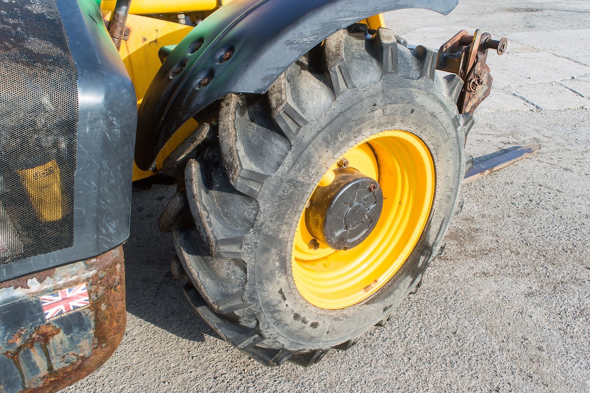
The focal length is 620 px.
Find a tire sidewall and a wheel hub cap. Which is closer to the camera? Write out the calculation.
Tire sidewall: at (299, 188), depth ≈ 163.1 cm
Wheel hub cap: at (345, 210), depth ≈ 186.0 cm
Depths: 163.1 < 186.0
Answer: tire sidewall
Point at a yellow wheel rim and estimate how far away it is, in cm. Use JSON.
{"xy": [389, 231], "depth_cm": 215.1}
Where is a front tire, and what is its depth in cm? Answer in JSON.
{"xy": [288, 174], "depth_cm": 159.6}
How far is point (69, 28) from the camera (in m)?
1.40
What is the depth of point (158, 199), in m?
2.87
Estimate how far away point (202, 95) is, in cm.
155.4
